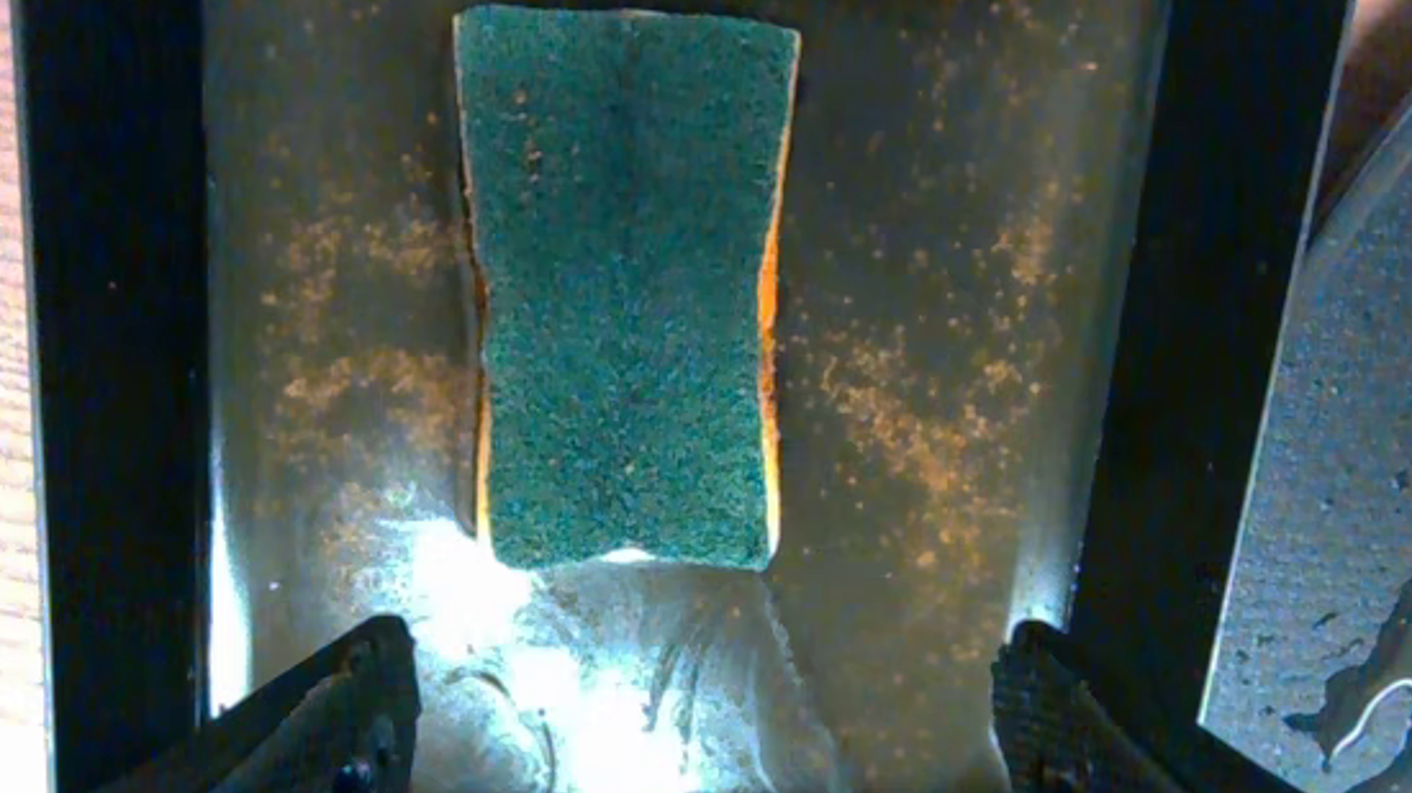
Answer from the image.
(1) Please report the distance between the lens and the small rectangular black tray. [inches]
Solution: 4.9 inches
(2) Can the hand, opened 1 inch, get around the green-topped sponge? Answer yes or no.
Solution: no
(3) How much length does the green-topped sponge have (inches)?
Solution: 3.3 inches
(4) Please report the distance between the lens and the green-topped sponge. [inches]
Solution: 5.1 inches
